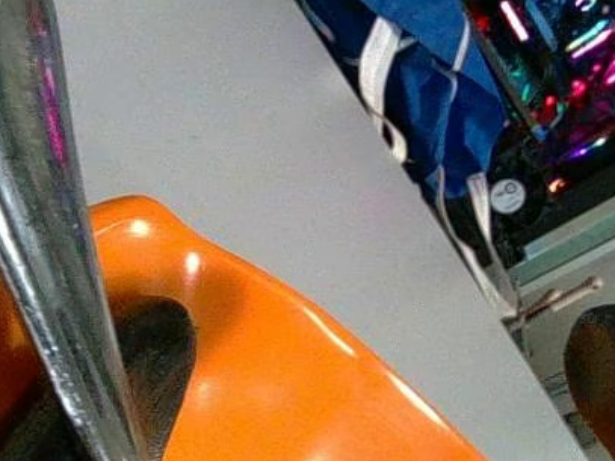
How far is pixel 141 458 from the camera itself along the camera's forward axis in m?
0.07

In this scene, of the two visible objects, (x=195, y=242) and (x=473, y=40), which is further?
(x=473, y=40)

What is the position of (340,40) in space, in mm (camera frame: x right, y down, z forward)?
(36, -202, 668)

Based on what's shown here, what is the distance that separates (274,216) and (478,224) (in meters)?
0.51

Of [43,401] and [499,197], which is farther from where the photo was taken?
[499,197]

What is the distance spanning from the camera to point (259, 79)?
371mm

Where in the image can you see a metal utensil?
[43, 248]

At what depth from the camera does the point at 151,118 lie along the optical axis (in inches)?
9.54

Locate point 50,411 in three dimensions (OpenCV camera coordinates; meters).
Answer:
(-0.027, 0.019, 0.064)

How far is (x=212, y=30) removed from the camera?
348 mm

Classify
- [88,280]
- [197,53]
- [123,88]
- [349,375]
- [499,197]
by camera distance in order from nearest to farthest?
[88,280]
[349,375]
[123,88]
[197,53]
[499,197]

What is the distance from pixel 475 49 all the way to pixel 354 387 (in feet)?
2.03

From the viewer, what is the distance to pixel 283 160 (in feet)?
1.10

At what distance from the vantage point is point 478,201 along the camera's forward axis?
0.75 meters

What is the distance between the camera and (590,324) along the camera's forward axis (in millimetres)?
94

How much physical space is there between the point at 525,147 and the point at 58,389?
0.89 metres

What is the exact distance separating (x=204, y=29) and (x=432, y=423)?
251 mm

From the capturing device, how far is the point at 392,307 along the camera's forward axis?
0.36 meters
